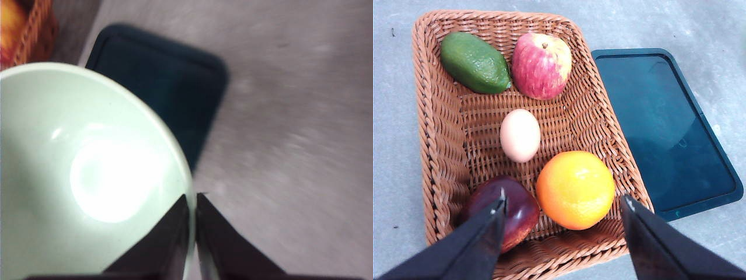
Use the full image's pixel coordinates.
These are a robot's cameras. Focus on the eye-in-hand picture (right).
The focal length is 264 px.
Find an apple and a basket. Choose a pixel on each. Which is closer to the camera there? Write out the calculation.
Apple: pixel (541, 66), depth ≈ 28.8 cm
Basket: pixel (443, 140), depth ≈ 25.1 cm
Comparison: 25.1 < 28.8
Answer: basket
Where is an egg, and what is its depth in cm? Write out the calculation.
Location: (520, 135)
Opposite edges: (520, 108), (520, 162)
Size in the image = 162 - 108 = 54 px
Actual size ≈ 5.9 cm
Depth = focal length * actual size / size in the image = 264 * 5.9 / 54 = 28.8 cm
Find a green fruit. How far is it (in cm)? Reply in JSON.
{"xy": [476, 62], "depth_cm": 28.6}
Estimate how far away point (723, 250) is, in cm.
33.1
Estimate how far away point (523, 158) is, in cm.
27.5
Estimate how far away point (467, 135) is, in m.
0.302
